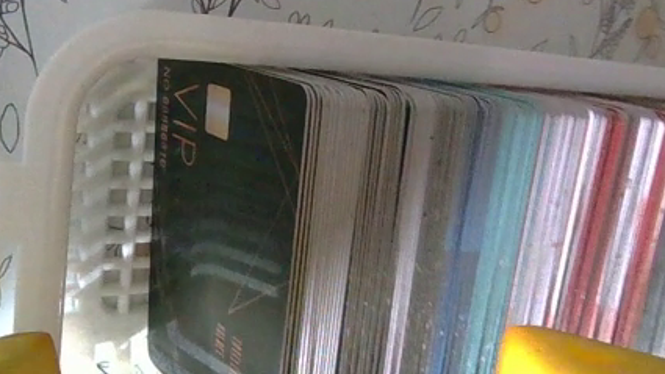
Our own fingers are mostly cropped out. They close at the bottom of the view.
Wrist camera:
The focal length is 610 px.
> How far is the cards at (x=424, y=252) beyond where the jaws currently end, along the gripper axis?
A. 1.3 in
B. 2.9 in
A
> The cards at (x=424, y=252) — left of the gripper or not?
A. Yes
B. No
B
